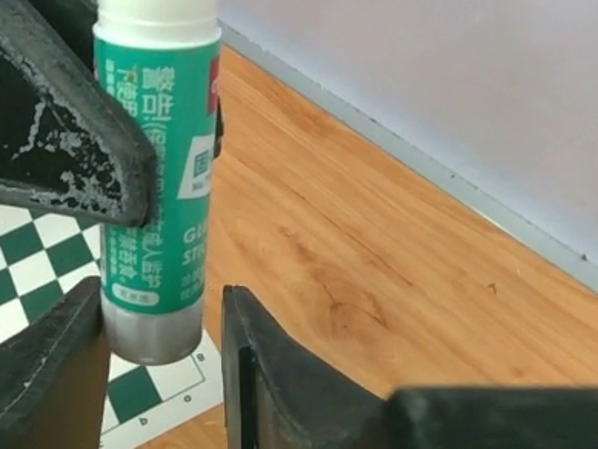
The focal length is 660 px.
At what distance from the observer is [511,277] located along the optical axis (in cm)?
57.7

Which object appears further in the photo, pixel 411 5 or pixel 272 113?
pixel 272 113

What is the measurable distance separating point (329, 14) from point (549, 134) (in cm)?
22.9

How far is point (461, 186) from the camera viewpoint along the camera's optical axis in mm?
638

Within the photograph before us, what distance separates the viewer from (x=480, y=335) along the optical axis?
54.6 centimetres

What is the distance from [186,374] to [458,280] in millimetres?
237

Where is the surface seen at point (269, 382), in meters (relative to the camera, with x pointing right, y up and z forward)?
(-0.004, -0.021, 0.088)

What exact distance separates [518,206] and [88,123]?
0.57m

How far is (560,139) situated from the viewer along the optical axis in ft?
1.79

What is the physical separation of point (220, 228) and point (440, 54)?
0.24 metres

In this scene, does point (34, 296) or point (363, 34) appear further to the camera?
point (363, 34)

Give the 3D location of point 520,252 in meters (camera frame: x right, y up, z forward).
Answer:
(0.182, -0.024, 0.590)

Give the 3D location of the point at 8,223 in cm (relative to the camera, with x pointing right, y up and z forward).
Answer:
(-27.9, 0.1, 59.9)

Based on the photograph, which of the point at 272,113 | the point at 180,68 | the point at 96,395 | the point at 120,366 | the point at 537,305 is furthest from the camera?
the point at 272,113

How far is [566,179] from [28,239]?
0.47 metres

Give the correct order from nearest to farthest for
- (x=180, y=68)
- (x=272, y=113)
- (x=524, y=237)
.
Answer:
1. (x=180, y=68)
2. (x=524, y=237)
3. (x=272, y=113)

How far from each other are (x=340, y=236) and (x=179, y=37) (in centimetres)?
50.8

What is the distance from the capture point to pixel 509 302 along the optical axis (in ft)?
1.85

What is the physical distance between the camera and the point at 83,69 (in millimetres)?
96

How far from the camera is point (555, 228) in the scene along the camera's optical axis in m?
0.61

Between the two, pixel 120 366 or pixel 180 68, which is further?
pixel 120 366

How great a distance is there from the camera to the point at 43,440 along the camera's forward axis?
0.276ft

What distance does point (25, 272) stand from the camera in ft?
1.86
